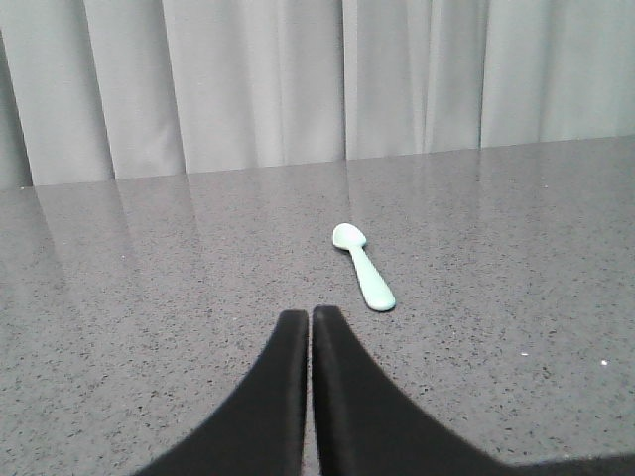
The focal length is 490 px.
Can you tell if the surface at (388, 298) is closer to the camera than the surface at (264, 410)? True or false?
false
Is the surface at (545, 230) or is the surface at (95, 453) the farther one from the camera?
surface at (545, 230)
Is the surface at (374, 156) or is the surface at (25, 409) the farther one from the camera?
surface at (374, 156)
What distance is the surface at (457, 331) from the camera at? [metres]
0.338
